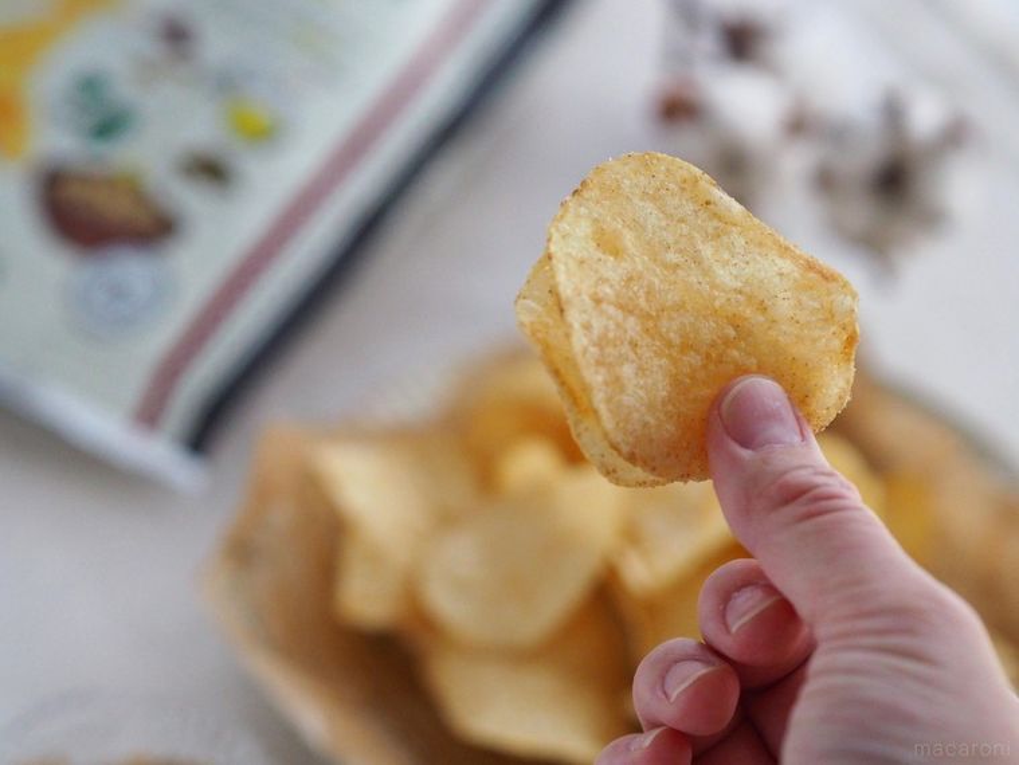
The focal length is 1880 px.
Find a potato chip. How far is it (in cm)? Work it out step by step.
Position in the image: (678, 317)
Endpoints: (533, 271), (853, 371)
Apparent size = √((853 - 533)² + (371 - 271)²) = 335 px
Physical size ≈ 5.3 cm
Distance from the camera = focal length · physical size / apparent size = 1880 · 5.3 / 335 = 29.7 cm
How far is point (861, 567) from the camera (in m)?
0.281
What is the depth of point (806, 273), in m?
0.302
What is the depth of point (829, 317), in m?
0.299
